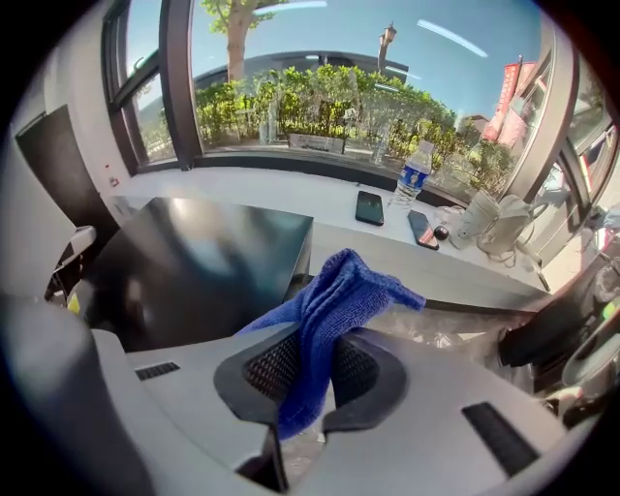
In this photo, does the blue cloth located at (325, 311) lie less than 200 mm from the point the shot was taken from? yes
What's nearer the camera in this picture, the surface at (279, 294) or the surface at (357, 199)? surface at (279, 294)
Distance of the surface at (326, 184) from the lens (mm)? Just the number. 521
